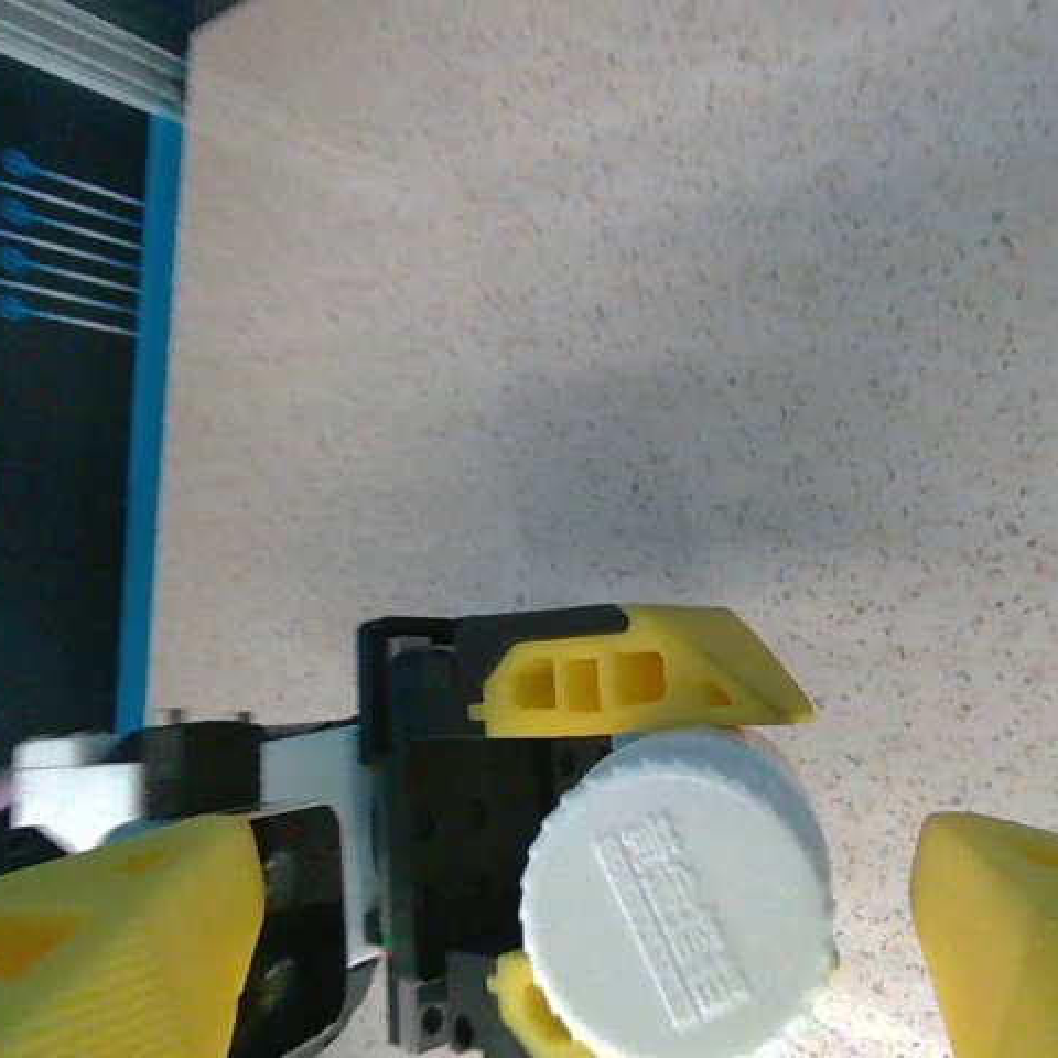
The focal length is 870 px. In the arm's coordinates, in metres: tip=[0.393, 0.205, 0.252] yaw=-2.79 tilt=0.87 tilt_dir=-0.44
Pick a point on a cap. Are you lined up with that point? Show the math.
Cap: pixel (679, 904)
Spot straight below the gripper: (700, 821)
Error right in the image ≈ -0.002 m
Error up in the image ≈ -0.010 m
Image right, in the arm's axes = (cos(yaw), sin(yaw)) = (cos(-2.79), sin(-2.79)) = (-0.939, -0.344)
Image up, in the arm's axes = (-sin(yaw), cos(yaw)) = (0.344, -0.939)
Move = error right * image right + error up * image up = -0.002 * (-0.939, -0.344) + (-0.010) * (0.344, -0.939) = (-0.002, 0.010) m
Target = tip + move = (0.393, 0.205) + (-0.002, 0.010) = (0.391, 0.215) m
Distance to move = sqrt((-0.002)^2 + 0.010^2) = 0.010 m
Lined up (within 0.02 m)? 0.010 < 0.02, so yes
